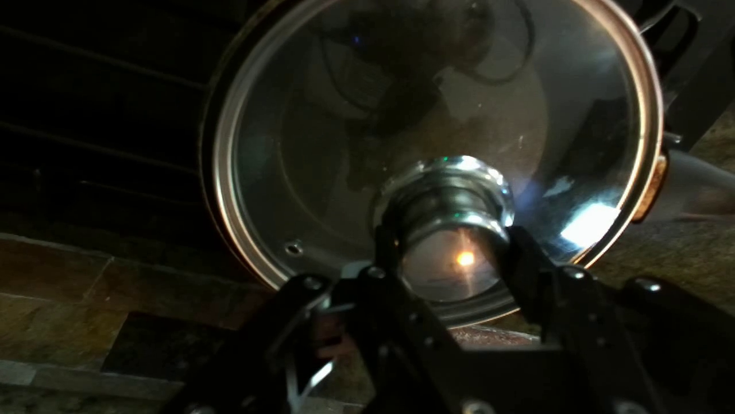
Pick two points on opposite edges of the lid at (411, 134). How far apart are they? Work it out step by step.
Actual span ≈ 17.9 cm
Opposite edges: (213, 148), (661, 117)
Span in pixels = sqrt((661 - 213)^2 + (148 - 117)^2) = 449 px
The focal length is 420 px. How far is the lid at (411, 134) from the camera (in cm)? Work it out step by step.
Depth = focal length * actual span / span in pixels = 420 * 17.9 / 449 = 16.7 cm
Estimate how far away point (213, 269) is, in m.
0.361
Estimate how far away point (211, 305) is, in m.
0.337
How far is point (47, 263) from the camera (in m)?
0.318
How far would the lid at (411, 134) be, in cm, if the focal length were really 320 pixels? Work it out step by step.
Depth = focal length * actual span / span in pixels = 320 * 17.9 / 449 = 12.8 cm
